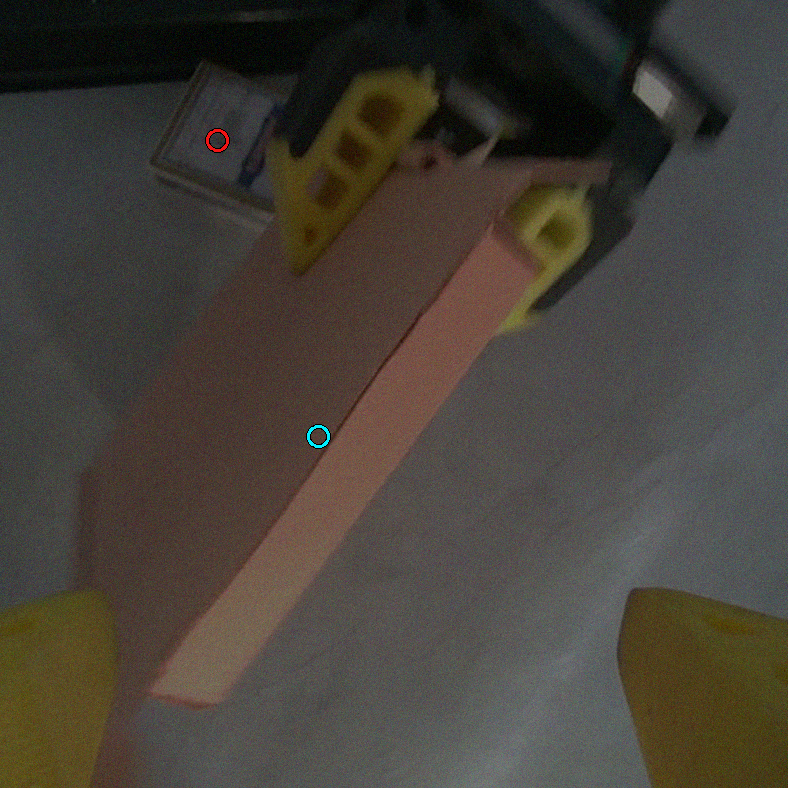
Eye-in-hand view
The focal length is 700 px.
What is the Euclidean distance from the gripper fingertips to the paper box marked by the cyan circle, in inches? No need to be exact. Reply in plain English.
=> The paper box marked by the cyan circle is located 2 inches from the end effector's fingertips.
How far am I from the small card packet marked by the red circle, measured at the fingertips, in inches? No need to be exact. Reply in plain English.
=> Straight-line range from the fingertips to the small card packet marked by the red circle: 10 inches.
